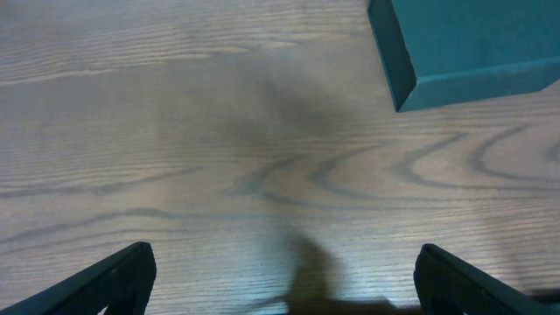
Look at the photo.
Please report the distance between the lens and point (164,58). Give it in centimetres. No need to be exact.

45 centimetres

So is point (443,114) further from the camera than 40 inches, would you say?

No

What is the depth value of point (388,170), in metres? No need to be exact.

0.37 metres

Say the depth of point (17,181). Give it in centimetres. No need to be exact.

41 centimetres

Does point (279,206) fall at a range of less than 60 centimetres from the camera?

Yes

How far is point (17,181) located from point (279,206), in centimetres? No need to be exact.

39 centimetres

